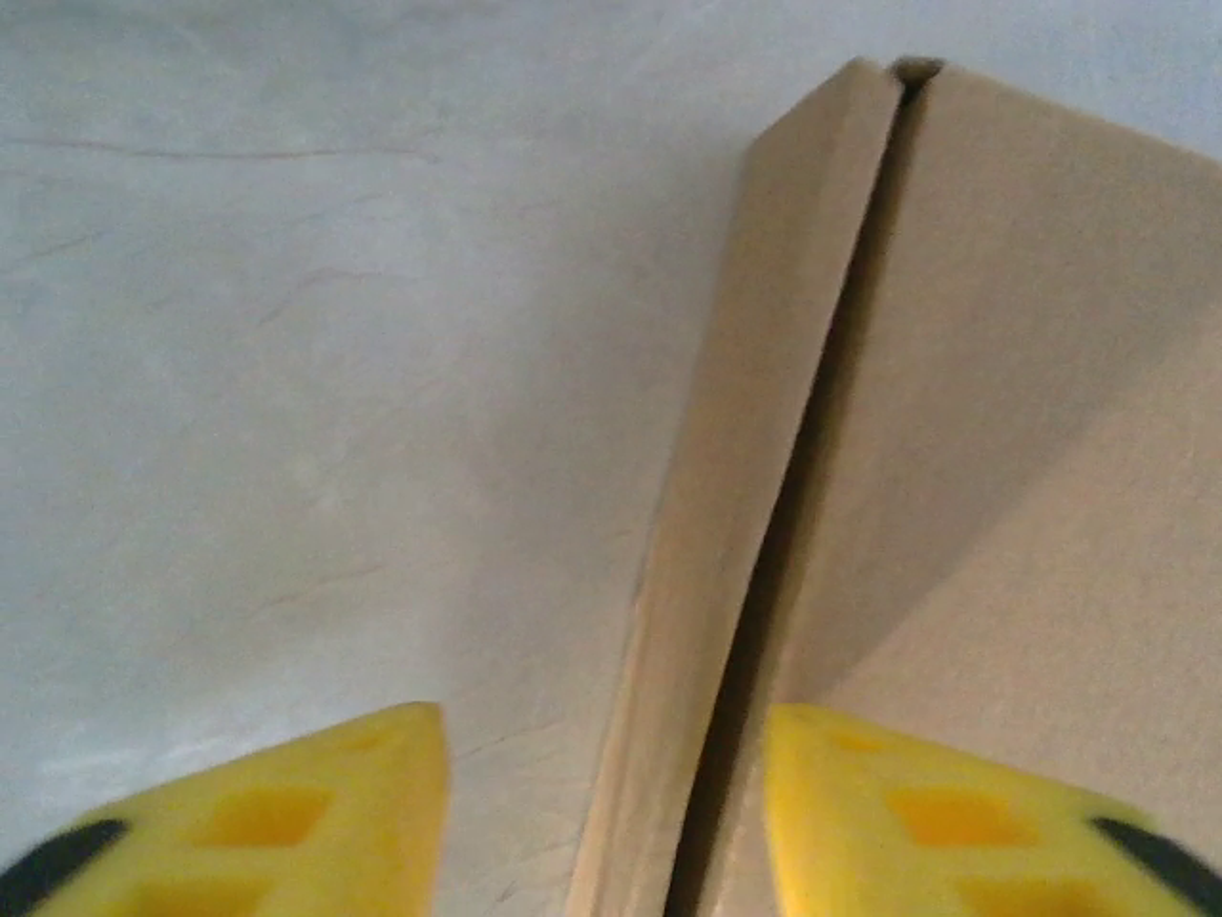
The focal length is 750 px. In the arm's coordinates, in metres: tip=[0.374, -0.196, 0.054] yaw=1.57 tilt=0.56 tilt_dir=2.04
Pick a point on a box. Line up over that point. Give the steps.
Box: at (1079, 297)
Spot straight below the gripper: (504, 642)
Gap right in the picture ~ 0.060 m
Gap up in the picture ~ 0.054 m
Picture right, in the arm's axes = (cos(yaw), sin(yaw)) = (cos(1.57), sin(1.57)) = (0.001, 1.000)
Picture up, in the arm's axes = (-sin(yaw), cos(yaw)) = (-1.000, 0.001)
Move = gap right * picture right + gap up * picture up = 0.060 * (0.001, 1.000) + 0.054 * (-1.000, 0.001) = (-0.054, 0.060) m
New position = tip + move = (0.374, -0.196) + (-0.054, 0.060) = (0.320, -0.136) m
Distance to move = sqrt((-0.054)**2 + 0.060**2) = 0.081 m
Lined up before moving (within 0.02 m)? 0.081 >= 0.02, so no
